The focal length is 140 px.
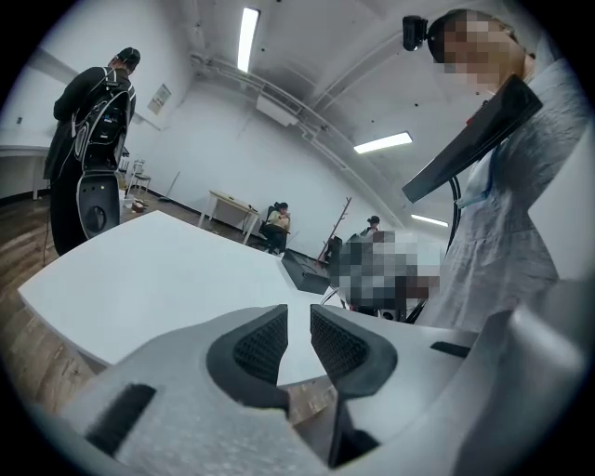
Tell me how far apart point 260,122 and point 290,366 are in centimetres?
401.1

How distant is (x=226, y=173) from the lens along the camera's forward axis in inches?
113.66

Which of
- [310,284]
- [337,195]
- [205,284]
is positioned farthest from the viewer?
[337,195]

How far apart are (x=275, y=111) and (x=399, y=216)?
205.21 inches

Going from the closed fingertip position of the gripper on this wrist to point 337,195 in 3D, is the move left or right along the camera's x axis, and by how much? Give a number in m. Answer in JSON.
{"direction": "right", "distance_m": 1.194}

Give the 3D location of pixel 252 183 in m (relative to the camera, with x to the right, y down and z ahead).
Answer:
(-1.057, -1.248, 3.138)

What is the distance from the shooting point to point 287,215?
10.461 feet

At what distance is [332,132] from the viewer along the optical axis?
2.860 meters

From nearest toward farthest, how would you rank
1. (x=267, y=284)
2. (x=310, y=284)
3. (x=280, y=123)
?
(x=267, y=284), (x=310, y=284), (x=280, y=123)

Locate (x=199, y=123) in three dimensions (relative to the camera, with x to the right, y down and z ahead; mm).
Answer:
(-2226, -2584, 2295)

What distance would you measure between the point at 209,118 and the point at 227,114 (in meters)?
0.419

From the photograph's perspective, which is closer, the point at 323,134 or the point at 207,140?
the point at 207,140

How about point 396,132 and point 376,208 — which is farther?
point 376,208

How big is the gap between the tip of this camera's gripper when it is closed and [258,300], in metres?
0.301

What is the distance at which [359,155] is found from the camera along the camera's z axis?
345.8cm

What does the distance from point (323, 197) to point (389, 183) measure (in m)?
1.870

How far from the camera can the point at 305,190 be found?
359.7 cm

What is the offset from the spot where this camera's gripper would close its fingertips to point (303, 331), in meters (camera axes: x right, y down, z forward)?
(0.009, 0.191, 0.208)

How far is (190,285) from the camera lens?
10.65 inches

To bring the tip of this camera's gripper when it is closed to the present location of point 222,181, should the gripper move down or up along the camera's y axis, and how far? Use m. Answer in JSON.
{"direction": "up", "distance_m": 1.313}

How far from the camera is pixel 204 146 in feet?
8.283

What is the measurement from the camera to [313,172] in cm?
353.2

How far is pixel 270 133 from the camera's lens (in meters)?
2.916

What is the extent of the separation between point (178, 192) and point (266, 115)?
2.764 m

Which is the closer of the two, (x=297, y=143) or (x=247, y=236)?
(x=247, y=236)

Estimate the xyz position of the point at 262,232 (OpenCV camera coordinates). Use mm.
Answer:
(-705, -66, 2834)

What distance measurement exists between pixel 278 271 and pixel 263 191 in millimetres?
3041
